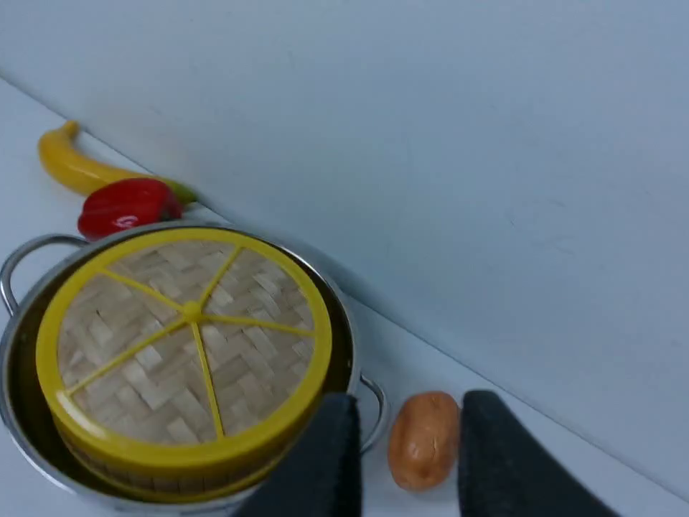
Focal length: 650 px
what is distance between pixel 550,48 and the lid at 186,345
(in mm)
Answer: Estimated: 333 mm.
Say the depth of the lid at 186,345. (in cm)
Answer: Its depth is about 50.6 cm.
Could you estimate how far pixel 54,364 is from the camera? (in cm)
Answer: It's roughly 48.8 cm from the lens.
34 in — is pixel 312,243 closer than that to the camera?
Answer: yes
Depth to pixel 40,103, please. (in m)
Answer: Somewhere near 0.796 m.
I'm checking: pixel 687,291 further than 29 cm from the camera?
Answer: yes
